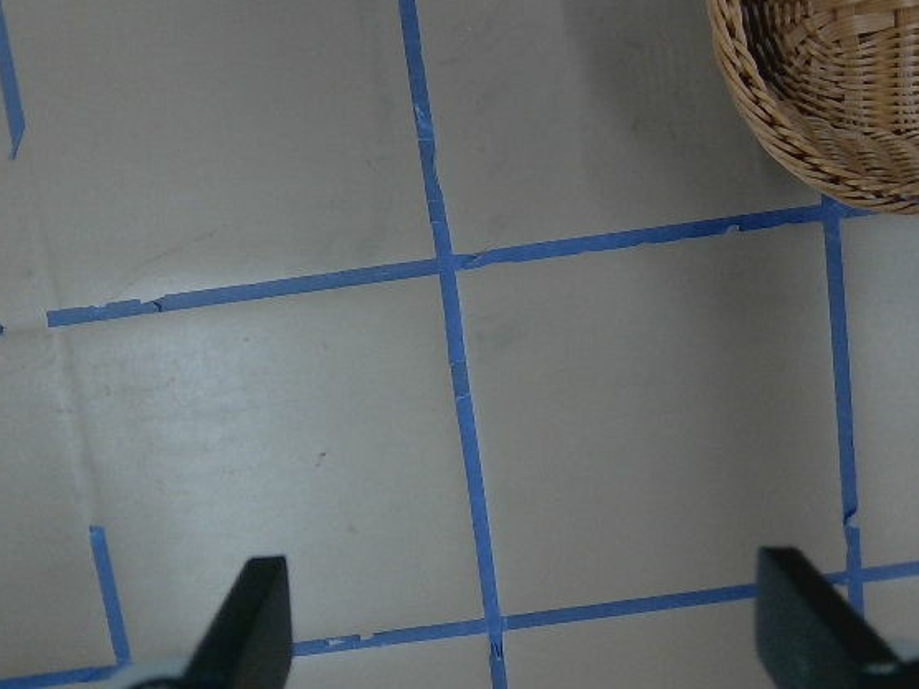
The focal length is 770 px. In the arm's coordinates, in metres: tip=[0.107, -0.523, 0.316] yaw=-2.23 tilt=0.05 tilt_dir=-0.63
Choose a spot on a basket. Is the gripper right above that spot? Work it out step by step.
Basket: pixel (848, 2)
Spot straight below the gripper: (483, 353)
Error right in the picture: about 0.211 m
Error up in the picture: about 0.200 m
Picture right, in the arm's axes = (cos(yaw), sin(yaw)) = (cos(-2.23), sin(-2.23)) = (-0.612, -0.790)
Picture up, in the arm's axes = (-sin(yaw), cos(yaw)) = (0.790, -0.612)
Move = error right * picture right + error up * picture up = 0.211 * (-0.612, -0.790) + 0.200 * (0.790, -0.612) = (0.029, -0.289) m
New position = tip + move = (0.107, -0.523) + (0.029, -0.289) = (0.136, -0.812) m
Distance to move = sqrt(0.029^2 + (-0.289)^2) = 0.290 m
Lined up (within 0.02 m)? 0.290 >= 0.02, so no
